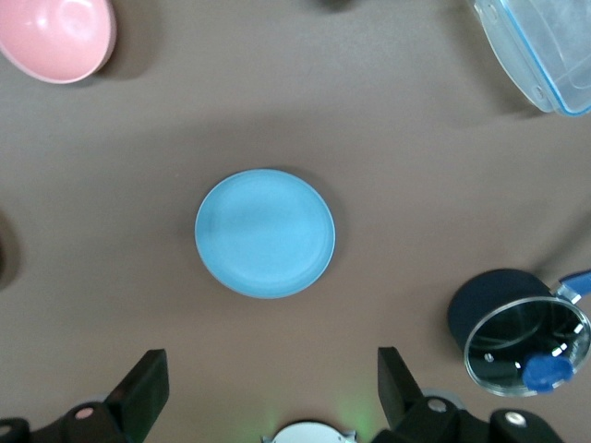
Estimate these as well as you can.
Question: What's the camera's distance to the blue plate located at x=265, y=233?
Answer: The depth is 20.8 in.

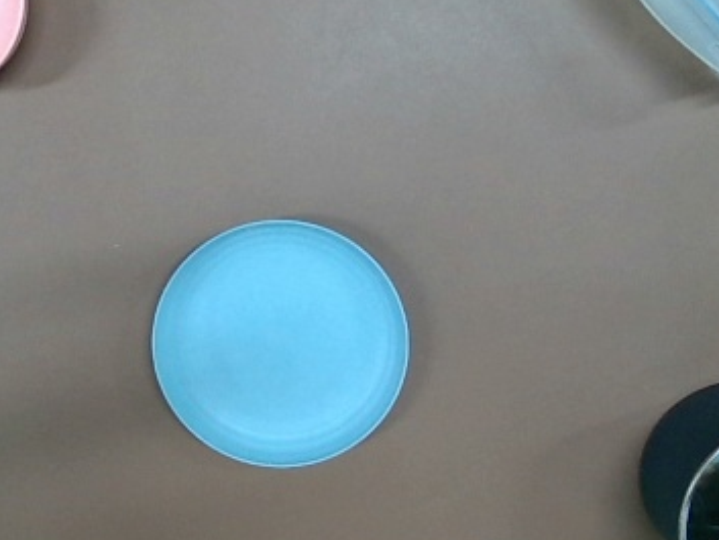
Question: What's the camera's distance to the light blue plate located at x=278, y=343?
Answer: The depth is 24.8 in.

